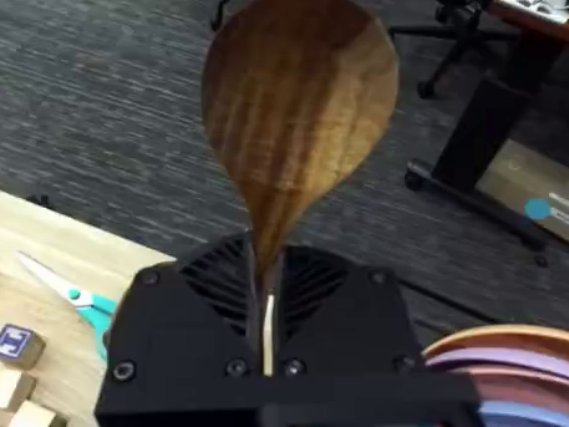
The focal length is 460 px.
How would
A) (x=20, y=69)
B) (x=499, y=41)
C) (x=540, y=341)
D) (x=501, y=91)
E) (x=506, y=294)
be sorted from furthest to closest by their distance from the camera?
(x=499, y=41) → (x=20, y=69) → (x=506, y=294) → (x=501, y=91) → (x=540, y=341)

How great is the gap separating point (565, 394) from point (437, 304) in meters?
1.25

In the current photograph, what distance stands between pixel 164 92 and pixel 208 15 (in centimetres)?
65.6

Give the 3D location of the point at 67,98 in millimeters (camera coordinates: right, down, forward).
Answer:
(-926, -490, 1890)

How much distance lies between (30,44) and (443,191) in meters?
1.96

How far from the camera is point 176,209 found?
162.4 centimetres

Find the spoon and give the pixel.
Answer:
[300,107]

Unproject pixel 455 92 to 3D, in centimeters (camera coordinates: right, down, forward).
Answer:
(79.0, -56.3, 215.4)

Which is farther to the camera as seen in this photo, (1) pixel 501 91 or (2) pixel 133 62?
(2) pixel 133 62

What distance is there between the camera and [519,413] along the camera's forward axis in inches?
11.09

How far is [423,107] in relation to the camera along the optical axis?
2075mm

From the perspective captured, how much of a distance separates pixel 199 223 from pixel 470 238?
3.168ft

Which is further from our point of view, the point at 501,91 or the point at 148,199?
the point at 148,199

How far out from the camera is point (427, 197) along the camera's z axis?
1763 mm

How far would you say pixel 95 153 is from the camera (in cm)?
173.3

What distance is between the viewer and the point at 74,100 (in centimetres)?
188.9

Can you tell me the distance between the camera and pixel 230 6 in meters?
2.43

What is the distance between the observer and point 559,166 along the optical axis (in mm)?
1753
